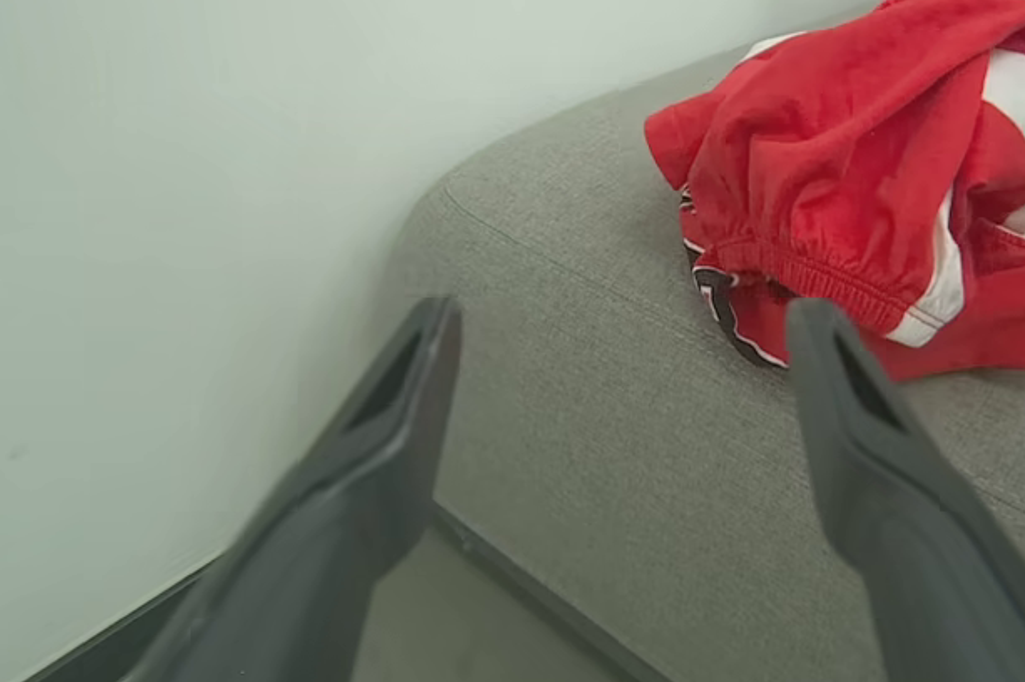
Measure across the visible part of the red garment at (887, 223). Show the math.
Actual span ≈ 15.7 cm
Edges: (844, 24), (920, 375)
Span in the image = √((920 − 844)² + (375 − 24)²) = 359 px
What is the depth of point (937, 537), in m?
0.079
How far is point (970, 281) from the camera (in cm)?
34.4
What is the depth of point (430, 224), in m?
0.487
